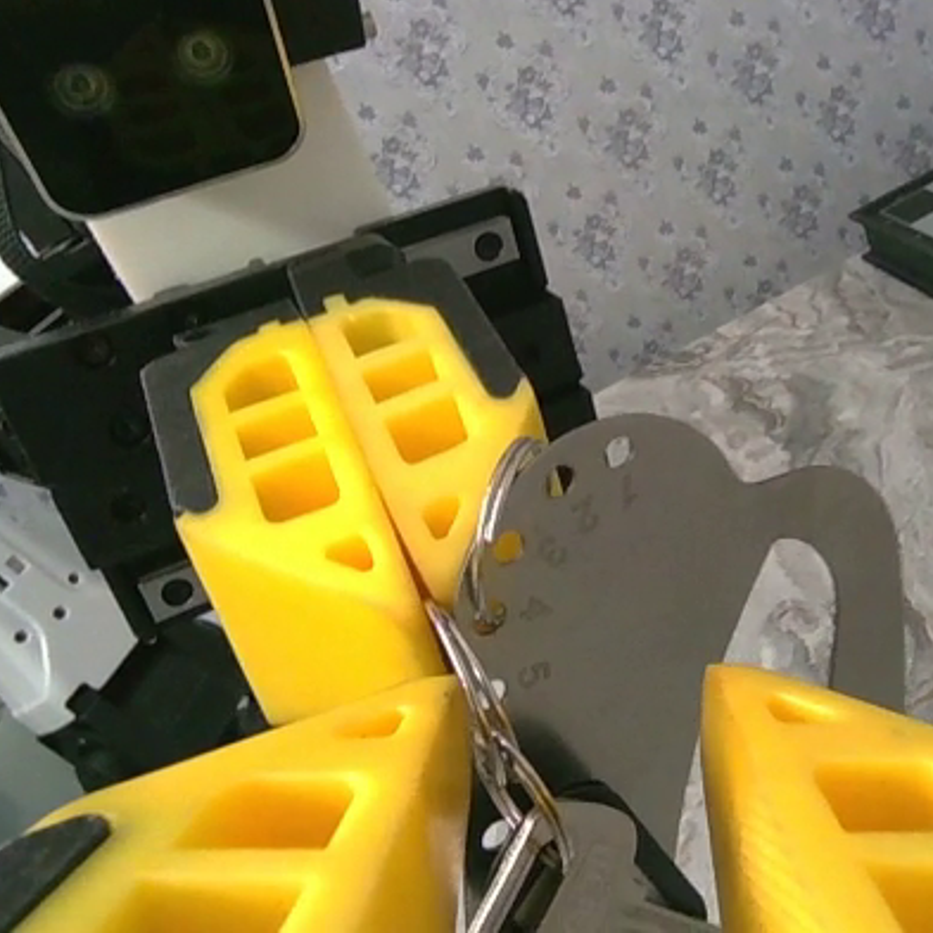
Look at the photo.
- A crop window starts centred on the image; to bring it closer to the plate located at <725, 542>, should it slide left or right?
- right
- Hit the plate located at <725, 542> from its right side, as seen in the image: would it move toward the picture's middle?
- yes
